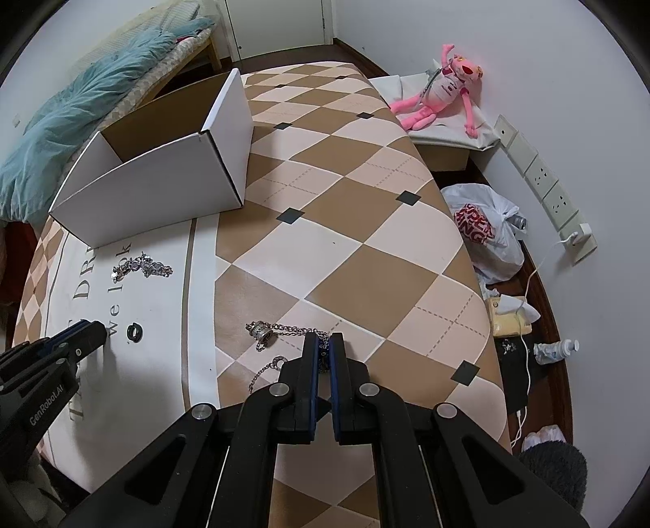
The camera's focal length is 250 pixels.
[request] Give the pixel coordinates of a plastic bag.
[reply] (483, 231)
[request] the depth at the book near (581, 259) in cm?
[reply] Not in frame
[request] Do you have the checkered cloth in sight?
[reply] Yes
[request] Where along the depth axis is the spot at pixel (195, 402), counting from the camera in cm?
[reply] 11.8
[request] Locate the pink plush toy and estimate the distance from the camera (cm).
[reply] (443, 89), 52.9 centimetres
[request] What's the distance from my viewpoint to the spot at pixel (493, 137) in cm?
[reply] 51.1
